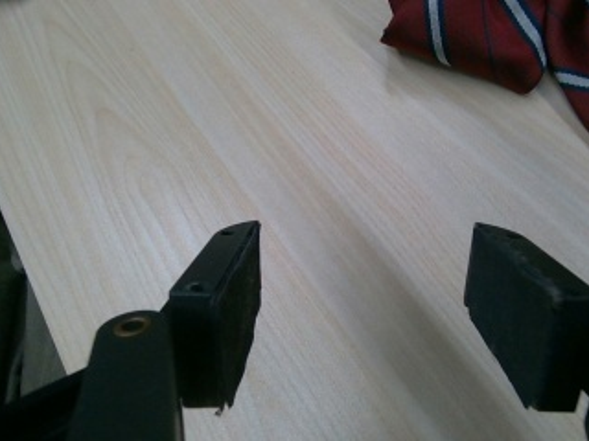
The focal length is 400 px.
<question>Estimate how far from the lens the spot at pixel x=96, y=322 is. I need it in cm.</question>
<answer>approximately 18.2 centimeters</answer>
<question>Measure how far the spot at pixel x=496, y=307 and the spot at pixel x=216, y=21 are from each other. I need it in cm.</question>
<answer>approximately 19.9 centimeters</answer>
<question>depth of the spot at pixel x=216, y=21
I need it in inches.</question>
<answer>approximately 8.4 inches</answer>
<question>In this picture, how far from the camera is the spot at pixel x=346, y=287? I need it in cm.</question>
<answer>approximately 15.6 centimeters</answer>
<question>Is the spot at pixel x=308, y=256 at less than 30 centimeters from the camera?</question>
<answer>yes</answer>
